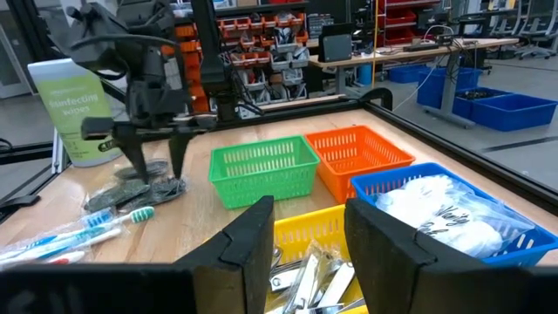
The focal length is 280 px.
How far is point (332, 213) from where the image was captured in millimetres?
282

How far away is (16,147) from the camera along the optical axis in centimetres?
71.8

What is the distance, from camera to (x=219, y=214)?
398mm

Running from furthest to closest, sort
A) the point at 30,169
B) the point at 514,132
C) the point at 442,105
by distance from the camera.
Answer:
the point at 442,105, the point at 514,132, the point at 30,169

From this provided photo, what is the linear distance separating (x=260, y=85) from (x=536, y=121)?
109.52 inches

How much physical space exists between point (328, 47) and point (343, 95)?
1643mm

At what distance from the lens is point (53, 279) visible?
3.5 centimetres

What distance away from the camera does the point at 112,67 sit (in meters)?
0.361

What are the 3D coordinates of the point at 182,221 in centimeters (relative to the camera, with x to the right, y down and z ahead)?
(-13.4, 8.6, 39.2)

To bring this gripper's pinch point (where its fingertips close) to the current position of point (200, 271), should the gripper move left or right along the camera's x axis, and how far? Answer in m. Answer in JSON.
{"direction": "left", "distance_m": 0.021}

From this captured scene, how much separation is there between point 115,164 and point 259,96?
6.577ft

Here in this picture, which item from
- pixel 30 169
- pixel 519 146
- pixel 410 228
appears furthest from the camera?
pixel 519 146

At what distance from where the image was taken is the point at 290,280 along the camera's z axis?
257 millimetres

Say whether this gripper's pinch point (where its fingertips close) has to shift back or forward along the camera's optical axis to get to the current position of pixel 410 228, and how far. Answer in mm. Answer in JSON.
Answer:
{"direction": "back", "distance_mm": 33}

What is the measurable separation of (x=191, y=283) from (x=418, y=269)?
47 millimetres

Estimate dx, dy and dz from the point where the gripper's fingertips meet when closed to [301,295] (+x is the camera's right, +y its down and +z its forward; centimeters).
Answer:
(0.8, 9.6, 12.9)

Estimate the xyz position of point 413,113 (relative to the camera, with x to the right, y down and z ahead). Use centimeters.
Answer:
(171.8, -58.1, 359.9)

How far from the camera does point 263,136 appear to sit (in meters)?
0.664

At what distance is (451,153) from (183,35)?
2501 mm

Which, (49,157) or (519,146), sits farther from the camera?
(519,146)

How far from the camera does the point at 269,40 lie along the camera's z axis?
7.752 feet

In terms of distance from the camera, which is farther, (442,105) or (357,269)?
(442,105)

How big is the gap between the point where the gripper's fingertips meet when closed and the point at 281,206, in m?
0.294

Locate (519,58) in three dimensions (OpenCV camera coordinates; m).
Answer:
(4.321, -1.809, 5.043)

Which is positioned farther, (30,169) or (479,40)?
(479,40)

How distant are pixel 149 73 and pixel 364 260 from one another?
0.408 meters

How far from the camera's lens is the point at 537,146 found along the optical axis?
8.097ft
